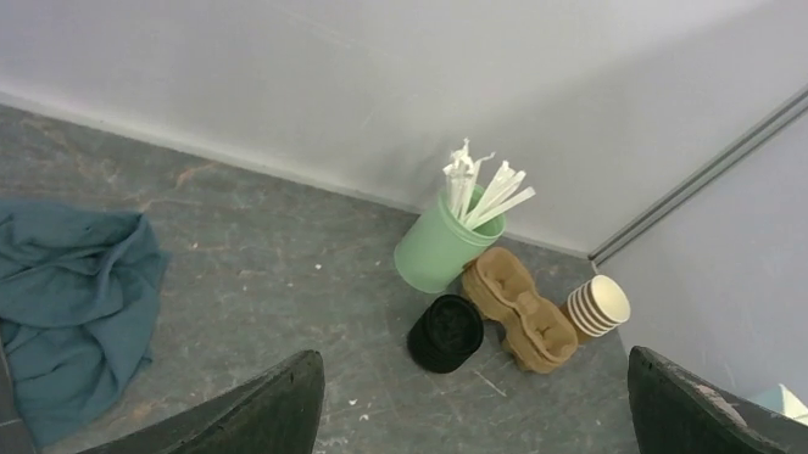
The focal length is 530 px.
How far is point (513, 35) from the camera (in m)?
0.705
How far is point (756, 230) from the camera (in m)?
0.937
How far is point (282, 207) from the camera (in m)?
0.759
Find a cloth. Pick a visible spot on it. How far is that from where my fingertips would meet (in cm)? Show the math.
Where the fingertips would meet: at (473, 359), depth ≈ 14.9 cm
Cloth: at (60, 267), depth ≈ 48.9 cm
Forward = object depth − fingertip depth = 48.9 − 14.9 = 34.0 cm
Right of the fingertips ≈ -39.2 cm
Down from the fingertips ≈ -4.4 cm
Total distance = √(forward² + right² + down²) = √(34.0² + (-39.2)² + (-4.4)²) = 52.1 cm
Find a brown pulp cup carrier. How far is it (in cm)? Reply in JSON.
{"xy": [541, 343], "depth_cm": 80.9}
